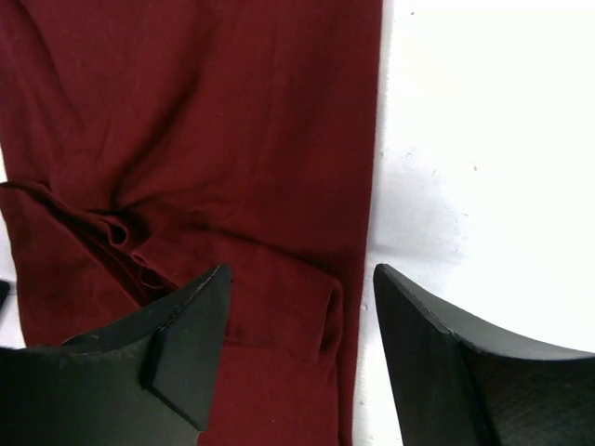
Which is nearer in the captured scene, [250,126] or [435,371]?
[435,371]

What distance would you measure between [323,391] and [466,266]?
0.110 meters

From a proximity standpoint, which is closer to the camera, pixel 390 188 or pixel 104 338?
pixel 104 338

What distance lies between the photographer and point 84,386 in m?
0.052

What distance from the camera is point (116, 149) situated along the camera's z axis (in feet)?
0.648

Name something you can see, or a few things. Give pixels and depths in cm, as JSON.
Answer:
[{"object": "shirt", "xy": [231, 112], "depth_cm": 18.5}]

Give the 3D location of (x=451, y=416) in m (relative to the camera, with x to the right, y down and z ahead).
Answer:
(0.029, 0.037, 0.071)

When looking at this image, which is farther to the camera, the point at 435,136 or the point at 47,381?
the point at 435,136

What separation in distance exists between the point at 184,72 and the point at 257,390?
19.2 cm

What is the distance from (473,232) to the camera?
0.178m

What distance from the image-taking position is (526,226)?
0.170m

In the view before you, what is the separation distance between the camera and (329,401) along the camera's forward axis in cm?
21.8

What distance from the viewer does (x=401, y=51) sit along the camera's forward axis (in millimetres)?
165

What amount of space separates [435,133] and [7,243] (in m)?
0.319

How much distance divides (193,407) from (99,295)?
17.9 cm

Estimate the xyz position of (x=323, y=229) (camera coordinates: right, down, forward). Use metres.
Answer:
(0.010, 0.000, 0.191)

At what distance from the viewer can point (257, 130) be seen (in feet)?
0.605

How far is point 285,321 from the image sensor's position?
195 mm
